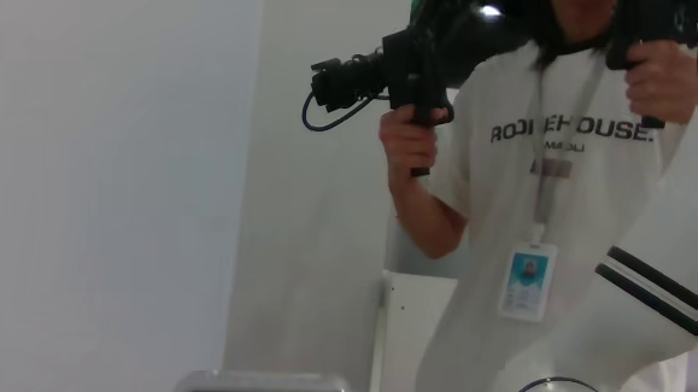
What's the physical length of the ID badge (mm)? Return JSON. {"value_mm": 103}
Would you mind estimating how wide the ID badge is (mm)? Return JSON. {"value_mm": 57}
